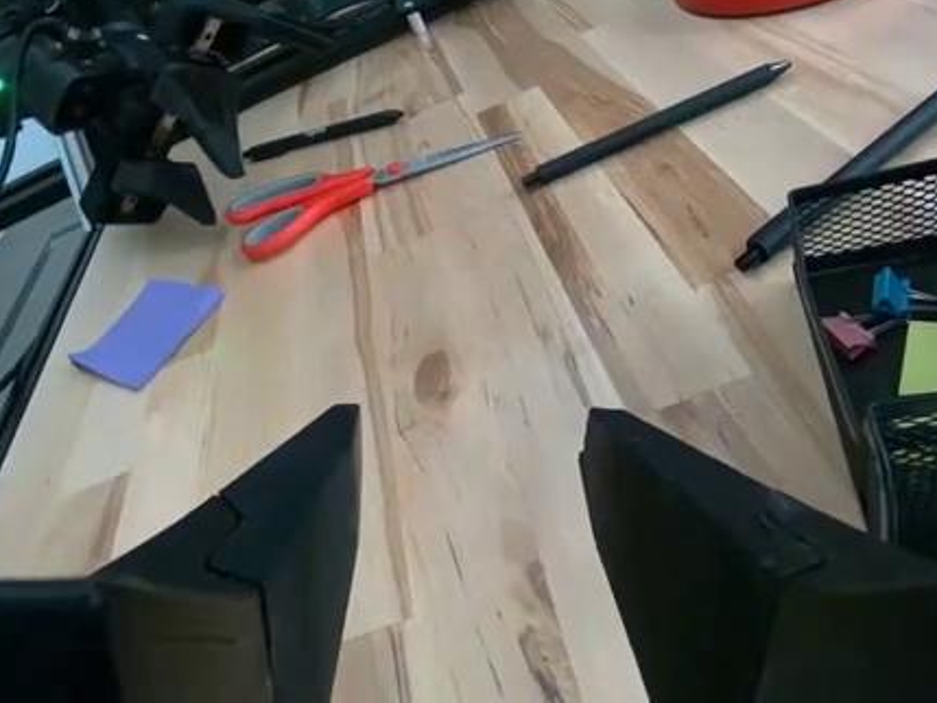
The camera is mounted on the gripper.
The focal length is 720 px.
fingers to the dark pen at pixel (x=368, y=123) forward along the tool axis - 43.4 cm.
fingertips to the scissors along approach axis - 35.4 cm.
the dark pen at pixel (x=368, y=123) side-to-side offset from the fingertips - Left 4.4 cm.
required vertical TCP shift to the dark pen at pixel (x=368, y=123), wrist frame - Up 0.3 cm.
